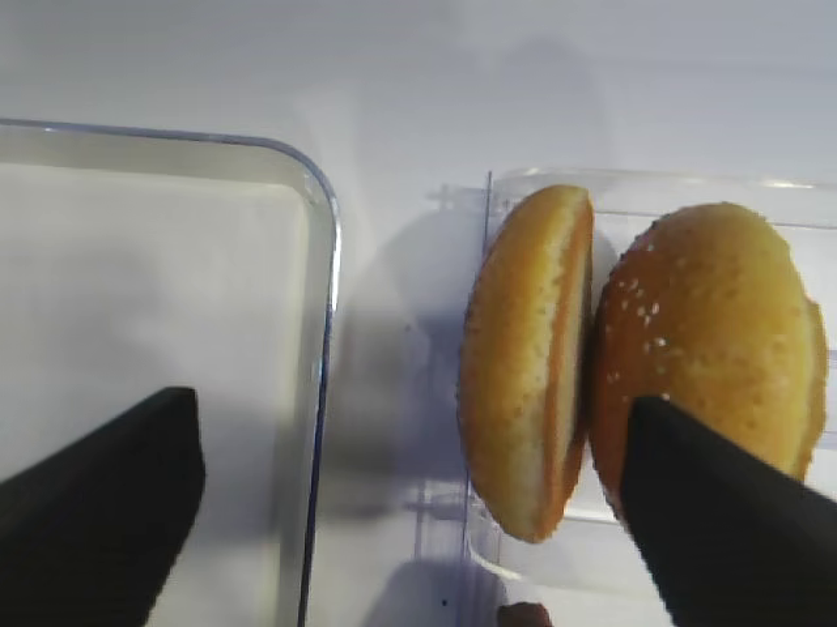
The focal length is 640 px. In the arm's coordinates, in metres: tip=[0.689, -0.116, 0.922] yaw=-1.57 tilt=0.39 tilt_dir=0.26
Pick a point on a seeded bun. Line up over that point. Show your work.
Seeded bun: pixel (527, 316)
Where the gripper would land: (448, 361)
Offset right in the picture ≈ 0.021 m
Offset up in the picture ≈ 0.020 m
Picture right, in the arm's axes = (cos(yaw), sin(yaw)) = (cos(-1.57), sin(-1.57)) = (0.001, -1.000)
Picture up, in the arm's axes = (-sin(yaw), cos(yaw)) = (1.000, 0.001)
Move = offset right * picture right + offset up * picture up = 0.021 * (0.001, -1.000) + 0.020 * (1.000, 0.001) = (0.020, -0.021) m
New position = tip + move = (0.689, -0.116) + (0.020, -0.021) = (0.709, -0.137) m
Length of the move = sqrt(0.020^2 + (-0.021)^2) = 0.029 m
Lined up already (within 0.02 m)? 0.029 >= 0.02, so no
